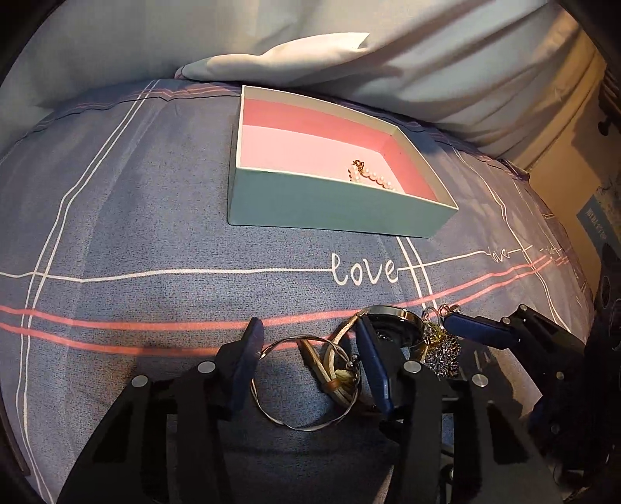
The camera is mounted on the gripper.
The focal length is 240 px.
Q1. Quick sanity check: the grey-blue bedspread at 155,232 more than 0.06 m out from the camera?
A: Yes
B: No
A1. A

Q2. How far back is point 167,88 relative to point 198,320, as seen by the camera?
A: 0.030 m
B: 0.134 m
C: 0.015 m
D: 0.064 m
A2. B

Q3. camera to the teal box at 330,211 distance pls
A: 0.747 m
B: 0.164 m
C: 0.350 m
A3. B

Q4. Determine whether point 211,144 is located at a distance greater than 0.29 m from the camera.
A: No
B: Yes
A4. A

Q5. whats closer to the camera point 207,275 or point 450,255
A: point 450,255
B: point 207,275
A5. B

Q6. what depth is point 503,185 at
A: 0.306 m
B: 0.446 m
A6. B

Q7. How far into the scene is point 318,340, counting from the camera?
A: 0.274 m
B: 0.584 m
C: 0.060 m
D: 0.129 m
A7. D

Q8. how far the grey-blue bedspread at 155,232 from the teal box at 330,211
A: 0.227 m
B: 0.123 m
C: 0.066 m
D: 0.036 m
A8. B

